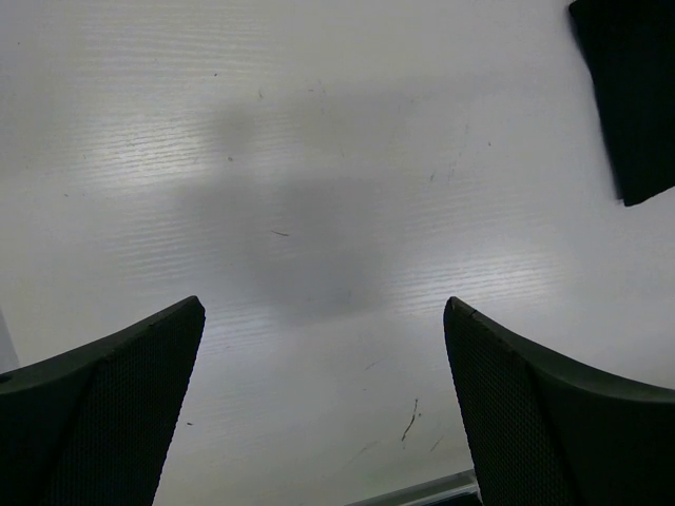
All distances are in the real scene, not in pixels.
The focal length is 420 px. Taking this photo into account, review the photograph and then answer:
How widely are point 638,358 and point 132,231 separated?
0.455 m

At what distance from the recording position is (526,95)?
29.8 centimetres

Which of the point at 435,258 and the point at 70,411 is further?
the point at 435,258

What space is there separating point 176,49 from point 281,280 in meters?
0.155

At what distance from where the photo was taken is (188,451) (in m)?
0.303

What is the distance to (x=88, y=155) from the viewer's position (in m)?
0.239

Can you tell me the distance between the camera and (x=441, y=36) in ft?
0.893

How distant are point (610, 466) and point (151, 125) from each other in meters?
0.261

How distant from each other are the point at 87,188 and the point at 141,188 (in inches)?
1.19

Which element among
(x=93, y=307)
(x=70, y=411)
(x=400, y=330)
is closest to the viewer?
(x=70, y=411)

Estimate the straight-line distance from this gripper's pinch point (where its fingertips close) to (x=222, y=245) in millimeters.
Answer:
143

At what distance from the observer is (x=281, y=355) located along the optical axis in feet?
0.989

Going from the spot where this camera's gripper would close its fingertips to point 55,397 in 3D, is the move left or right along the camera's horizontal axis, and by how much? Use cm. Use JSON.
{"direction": "left", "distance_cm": 4.3}

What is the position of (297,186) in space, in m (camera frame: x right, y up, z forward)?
(-0.026, 0.047, 0.274)

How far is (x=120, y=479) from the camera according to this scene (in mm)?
93

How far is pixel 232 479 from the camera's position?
318 millimetres

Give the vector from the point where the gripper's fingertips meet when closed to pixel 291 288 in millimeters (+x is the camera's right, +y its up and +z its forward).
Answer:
(-26, -5, 141)

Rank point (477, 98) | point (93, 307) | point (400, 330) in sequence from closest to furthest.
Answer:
point (93, 307) < point (477, 98) < point (400, 330)

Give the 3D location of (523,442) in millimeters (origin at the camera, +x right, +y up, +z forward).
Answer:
(38, -38, 83)

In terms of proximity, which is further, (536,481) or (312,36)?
(312,36)

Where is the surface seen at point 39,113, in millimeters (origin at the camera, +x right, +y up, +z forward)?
(-166, 80, 228)

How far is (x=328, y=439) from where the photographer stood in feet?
1.083

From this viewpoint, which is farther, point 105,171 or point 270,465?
point 270,465

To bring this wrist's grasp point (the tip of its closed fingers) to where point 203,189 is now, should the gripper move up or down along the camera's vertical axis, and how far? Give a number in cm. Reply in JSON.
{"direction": "up", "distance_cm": 5.9}

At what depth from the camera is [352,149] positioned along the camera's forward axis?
27.7cm

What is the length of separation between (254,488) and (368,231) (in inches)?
8.73

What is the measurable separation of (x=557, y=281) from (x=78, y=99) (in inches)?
14.48
